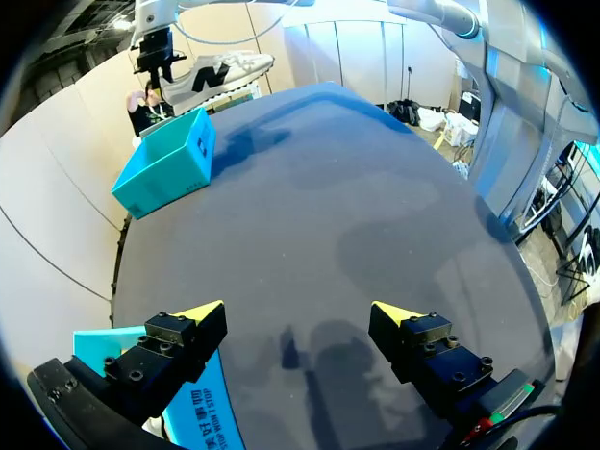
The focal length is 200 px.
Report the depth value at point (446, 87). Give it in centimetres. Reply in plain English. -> The estimated depth of point (446, 87) from the camera is 172.1 cm.
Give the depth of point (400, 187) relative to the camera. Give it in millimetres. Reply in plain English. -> Point (400, 187) has a depth from the camera of 404 mm.
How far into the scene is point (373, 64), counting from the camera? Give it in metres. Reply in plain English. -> Point (373, 64) lies at roughly 1.658 m from the camera.
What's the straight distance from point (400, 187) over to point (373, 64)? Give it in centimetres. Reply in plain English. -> The distance of point (400, 187) from point (373, 64) is about 222.4 cm.
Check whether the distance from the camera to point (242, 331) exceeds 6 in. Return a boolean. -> True
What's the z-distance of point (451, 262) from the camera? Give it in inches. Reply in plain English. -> The camera sees point (451, 262) at a depth of 11.2 in.
